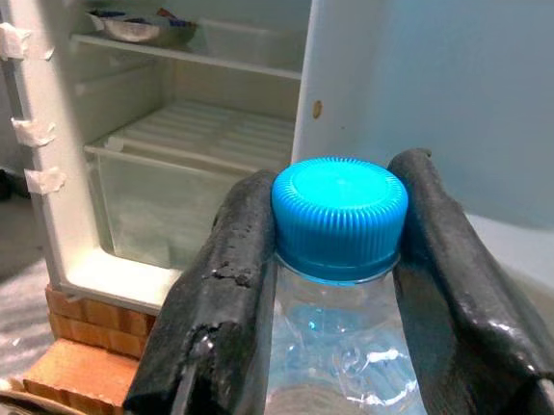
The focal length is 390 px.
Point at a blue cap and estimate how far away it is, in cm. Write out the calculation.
Pixel: (339, 207)
Opposite edges: (276, 219), (404, 219)
Size in pixels = 404 - 276 = 128 px
True size: about 2.6 cm
Distance from the camera = focal length * true size / size in pixels = 390 * 2.6 / 128 = 7.9 cm
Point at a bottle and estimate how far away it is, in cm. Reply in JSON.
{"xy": [339, 357], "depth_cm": 10.7}
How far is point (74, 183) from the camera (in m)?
0.654
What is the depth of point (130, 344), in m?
0.760
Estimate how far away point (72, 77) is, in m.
0.604
